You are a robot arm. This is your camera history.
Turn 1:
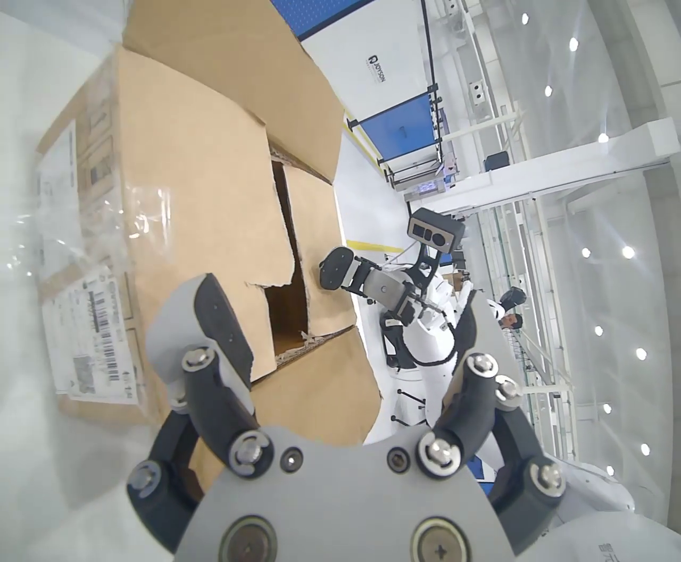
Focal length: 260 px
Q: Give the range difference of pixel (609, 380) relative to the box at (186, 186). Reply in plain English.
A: Estimated 5.66 m.
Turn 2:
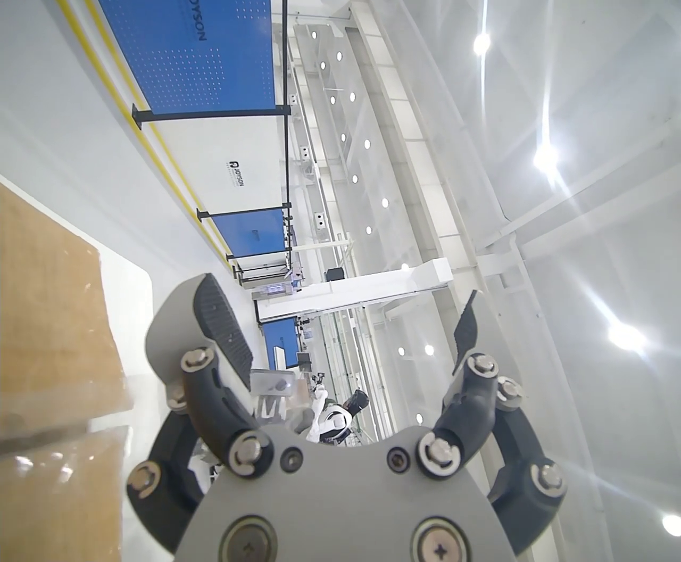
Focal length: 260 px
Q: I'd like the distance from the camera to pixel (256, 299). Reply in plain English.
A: 6.20 m, roughly.
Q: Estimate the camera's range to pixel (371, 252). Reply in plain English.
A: It's 9.01 m away.
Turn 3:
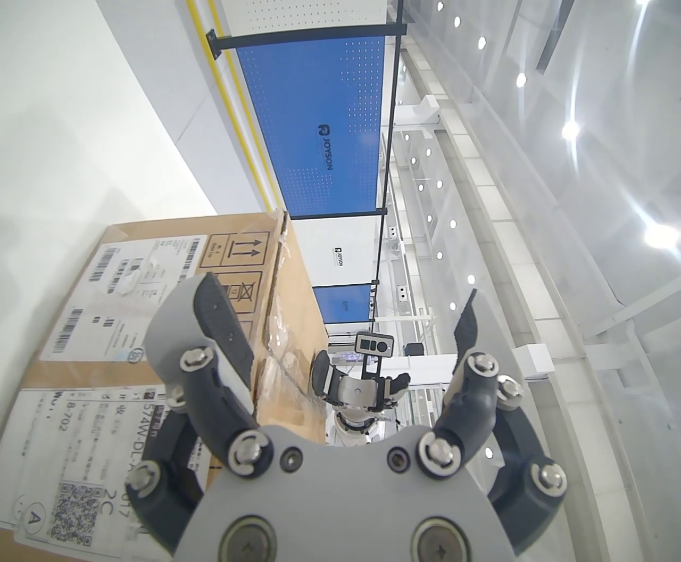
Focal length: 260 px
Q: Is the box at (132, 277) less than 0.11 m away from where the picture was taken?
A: No
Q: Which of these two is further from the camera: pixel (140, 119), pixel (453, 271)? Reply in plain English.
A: Pixel (453, 271), it's more distant.
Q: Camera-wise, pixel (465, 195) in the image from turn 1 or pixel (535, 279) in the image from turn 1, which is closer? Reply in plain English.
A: It's pixel (465, 195) in the image from turn 1.
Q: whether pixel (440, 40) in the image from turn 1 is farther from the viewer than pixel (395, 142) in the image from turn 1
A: Yes
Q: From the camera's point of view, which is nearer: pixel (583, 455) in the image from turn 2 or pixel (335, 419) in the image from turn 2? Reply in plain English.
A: Pixel (335, 419) in the image from turn 2 is closer to the camera.
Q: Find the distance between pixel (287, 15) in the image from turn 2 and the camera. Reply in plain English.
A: Looks like 1.44 m.
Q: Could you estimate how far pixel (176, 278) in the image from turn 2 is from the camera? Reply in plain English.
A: About 2.18 m from the camera.
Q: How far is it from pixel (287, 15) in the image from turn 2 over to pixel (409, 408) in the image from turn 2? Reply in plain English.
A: Roughly 9.68 m in a straight line.
